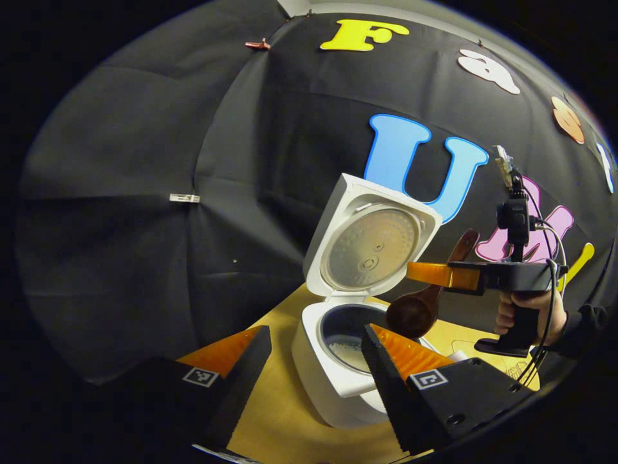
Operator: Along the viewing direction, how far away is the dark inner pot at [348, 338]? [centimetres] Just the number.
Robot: 40
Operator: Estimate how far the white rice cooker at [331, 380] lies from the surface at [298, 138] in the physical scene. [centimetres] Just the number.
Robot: 65
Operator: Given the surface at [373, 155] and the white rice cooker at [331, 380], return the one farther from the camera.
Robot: surface at [373, 155]
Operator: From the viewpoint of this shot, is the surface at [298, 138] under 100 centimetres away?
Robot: yes
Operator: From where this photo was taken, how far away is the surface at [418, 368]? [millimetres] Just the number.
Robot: 71
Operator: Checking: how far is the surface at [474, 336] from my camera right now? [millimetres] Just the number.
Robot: 518
